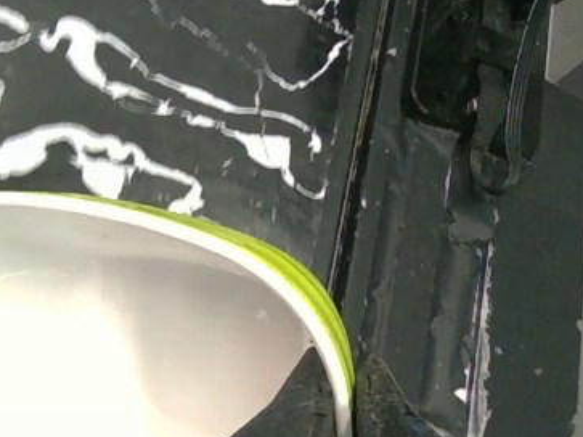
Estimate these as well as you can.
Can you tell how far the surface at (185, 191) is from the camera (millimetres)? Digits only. 255
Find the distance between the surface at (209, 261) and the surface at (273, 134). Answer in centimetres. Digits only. 14
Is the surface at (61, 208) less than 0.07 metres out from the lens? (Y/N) N
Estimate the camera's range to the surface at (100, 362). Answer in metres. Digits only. 0.15
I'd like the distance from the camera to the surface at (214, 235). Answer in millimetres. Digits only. 119
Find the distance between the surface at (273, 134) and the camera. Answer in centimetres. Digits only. 28
